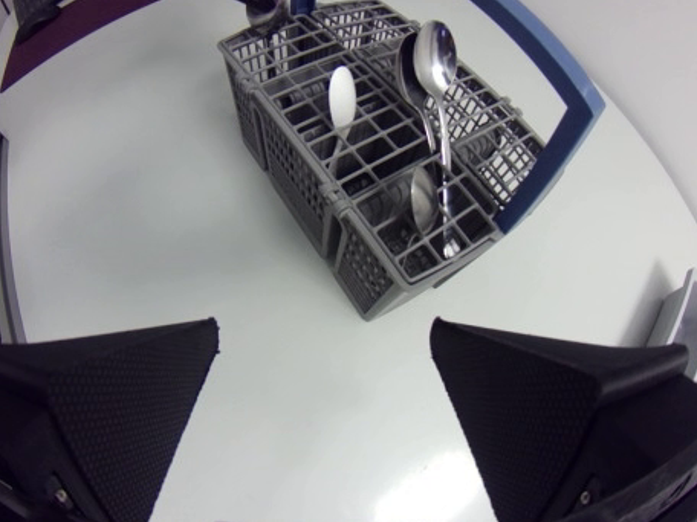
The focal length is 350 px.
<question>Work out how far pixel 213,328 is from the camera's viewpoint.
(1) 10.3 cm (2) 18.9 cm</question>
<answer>1</answer>
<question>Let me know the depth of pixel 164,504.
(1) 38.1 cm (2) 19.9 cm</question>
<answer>2</answer>
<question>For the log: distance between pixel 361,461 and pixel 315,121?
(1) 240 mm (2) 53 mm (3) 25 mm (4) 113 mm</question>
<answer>1</answer>
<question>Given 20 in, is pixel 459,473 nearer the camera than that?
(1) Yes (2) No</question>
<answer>1</answer>
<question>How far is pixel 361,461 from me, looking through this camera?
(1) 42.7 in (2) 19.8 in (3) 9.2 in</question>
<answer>3</answer>
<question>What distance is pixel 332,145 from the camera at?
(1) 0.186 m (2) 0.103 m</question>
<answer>1</answer>
